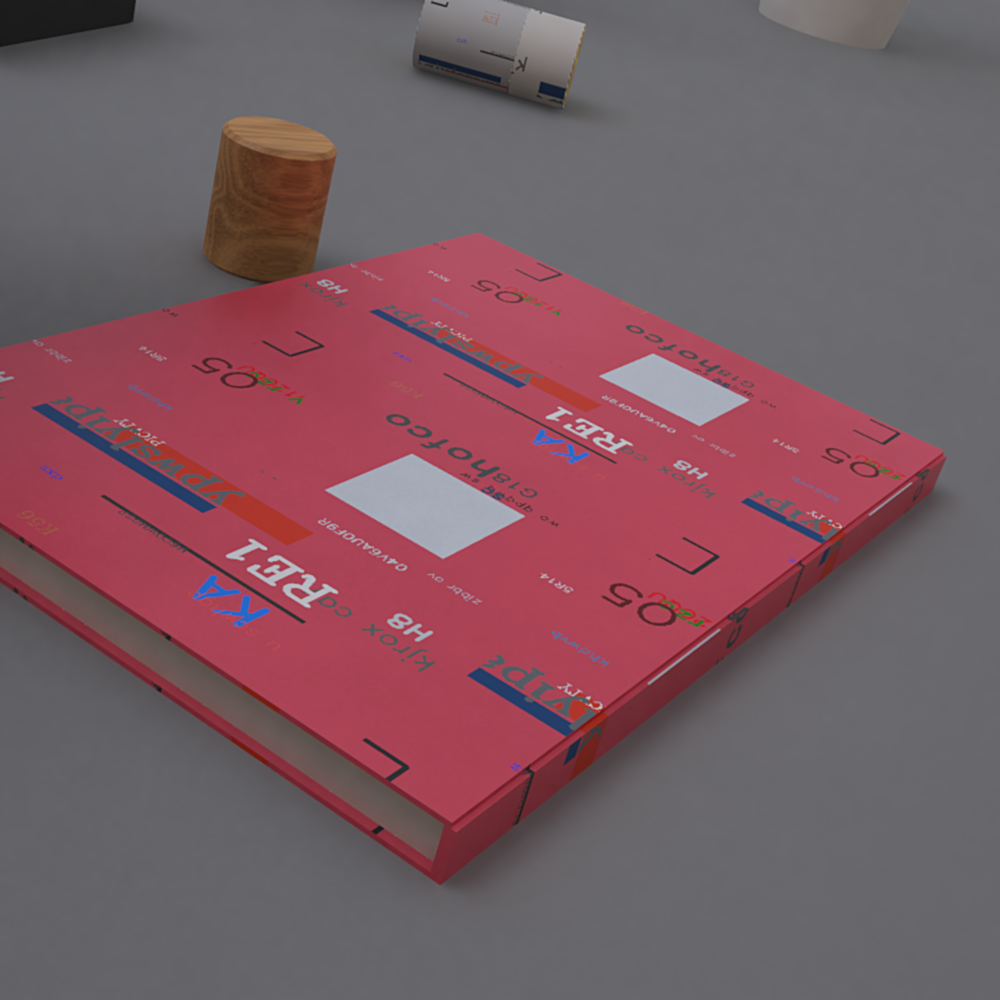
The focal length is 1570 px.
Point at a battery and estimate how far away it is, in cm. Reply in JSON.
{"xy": [500, 47], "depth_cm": 59.5}
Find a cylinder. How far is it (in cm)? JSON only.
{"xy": [268, 199], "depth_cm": 37.5}
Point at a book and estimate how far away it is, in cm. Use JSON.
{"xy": [426, 522], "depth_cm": 28.0}
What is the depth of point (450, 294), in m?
0.38
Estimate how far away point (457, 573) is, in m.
0.27
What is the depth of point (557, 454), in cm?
31.8
